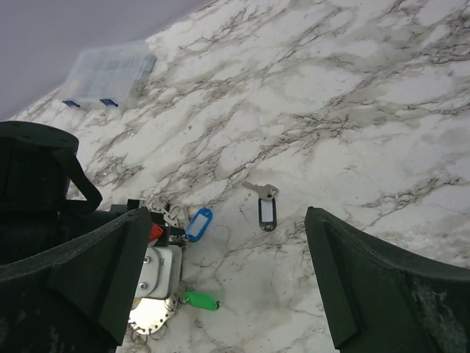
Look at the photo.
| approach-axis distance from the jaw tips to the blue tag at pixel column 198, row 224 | 12.6cm |
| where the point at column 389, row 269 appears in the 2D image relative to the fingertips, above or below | below |
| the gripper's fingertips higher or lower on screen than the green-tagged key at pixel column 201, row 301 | higher |
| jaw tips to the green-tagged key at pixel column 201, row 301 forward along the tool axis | 3.1cm |
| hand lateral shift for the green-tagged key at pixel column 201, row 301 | left: 3.8cm |
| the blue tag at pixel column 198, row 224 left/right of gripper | left |
